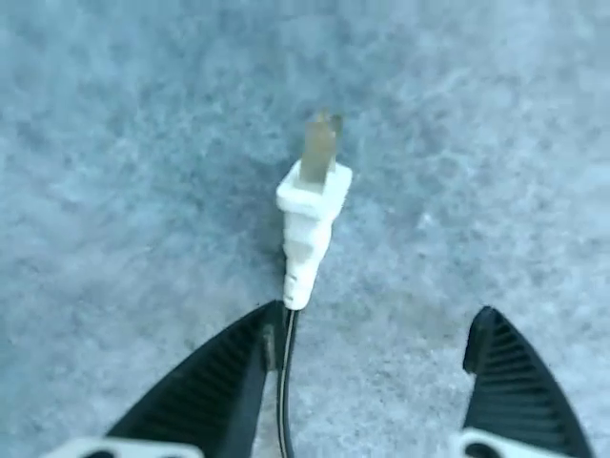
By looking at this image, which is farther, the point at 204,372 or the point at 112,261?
the point at 112,261

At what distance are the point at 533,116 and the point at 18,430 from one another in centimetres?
18.3

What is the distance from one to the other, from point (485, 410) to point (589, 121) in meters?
0.087

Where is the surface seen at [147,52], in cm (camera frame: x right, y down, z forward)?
(-3.9, -4.1, 10.0)

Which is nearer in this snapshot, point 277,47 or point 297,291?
point 277,47

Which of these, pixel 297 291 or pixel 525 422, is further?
pixel 297 291

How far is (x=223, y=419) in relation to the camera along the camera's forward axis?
0.083 m

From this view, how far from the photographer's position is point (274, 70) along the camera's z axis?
0.104 meters

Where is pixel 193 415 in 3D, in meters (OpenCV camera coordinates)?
(-0.023, 0.036, 0.083)

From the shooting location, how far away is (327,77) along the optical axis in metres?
0.106

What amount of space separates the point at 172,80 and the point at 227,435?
7.9 centimetres

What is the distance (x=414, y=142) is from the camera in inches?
4.54

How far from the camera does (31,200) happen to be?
110 mm

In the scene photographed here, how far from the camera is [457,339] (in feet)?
0.474

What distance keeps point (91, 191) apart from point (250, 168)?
0.135 ft

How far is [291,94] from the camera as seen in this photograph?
0.107 metres

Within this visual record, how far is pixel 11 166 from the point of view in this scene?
4.19 inches

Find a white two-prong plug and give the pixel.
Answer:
(313, 215)
